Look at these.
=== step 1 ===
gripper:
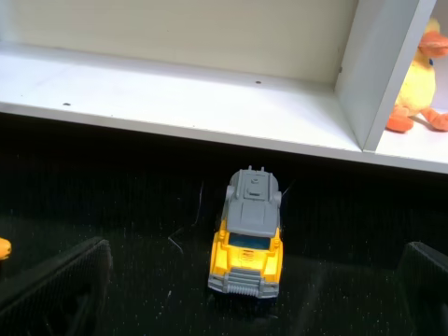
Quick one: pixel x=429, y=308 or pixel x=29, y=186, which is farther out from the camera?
pixel x=29, y=186
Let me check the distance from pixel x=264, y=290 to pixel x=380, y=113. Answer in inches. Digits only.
7.2
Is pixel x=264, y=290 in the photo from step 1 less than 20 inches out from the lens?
yes
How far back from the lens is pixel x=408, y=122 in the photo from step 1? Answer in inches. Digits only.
12.8
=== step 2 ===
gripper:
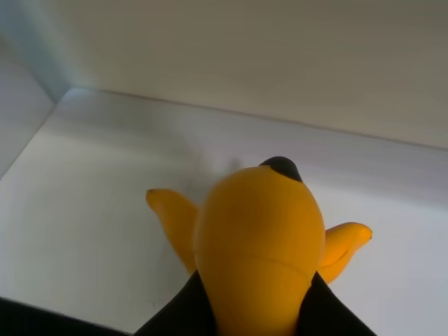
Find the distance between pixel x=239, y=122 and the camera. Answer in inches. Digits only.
10.7
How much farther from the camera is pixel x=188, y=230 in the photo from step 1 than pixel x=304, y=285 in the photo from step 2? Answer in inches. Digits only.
9.9
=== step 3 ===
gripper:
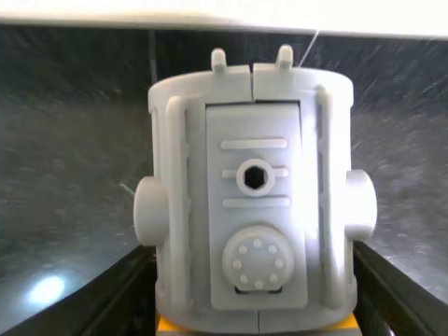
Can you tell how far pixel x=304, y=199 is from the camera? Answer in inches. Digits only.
2.7
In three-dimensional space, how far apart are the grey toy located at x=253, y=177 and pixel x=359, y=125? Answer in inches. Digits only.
5.7
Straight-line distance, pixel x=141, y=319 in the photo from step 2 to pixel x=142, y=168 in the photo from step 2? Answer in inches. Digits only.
4.5
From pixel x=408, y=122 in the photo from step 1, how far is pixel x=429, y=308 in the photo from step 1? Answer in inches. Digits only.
11.8
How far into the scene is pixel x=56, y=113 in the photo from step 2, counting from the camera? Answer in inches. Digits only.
11.4
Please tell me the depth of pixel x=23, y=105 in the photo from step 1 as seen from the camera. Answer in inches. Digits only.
12.4
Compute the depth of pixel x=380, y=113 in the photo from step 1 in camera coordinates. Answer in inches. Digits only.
10.5
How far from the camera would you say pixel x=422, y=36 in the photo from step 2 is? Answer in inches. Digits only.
6.8
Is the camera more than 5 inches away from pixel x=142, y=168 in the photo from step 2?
yes
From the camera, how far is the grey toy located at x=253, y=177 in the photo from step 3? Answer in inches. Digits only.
2.7
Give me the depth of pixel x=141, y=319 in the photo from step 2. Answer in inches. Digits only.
7.6
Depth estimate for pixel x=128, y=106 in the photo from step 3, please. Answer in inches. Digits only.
7.6
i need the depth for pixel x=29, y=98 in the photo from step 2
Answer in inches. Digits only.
10.8
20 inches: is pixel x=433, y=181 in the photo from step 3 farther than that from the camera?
no
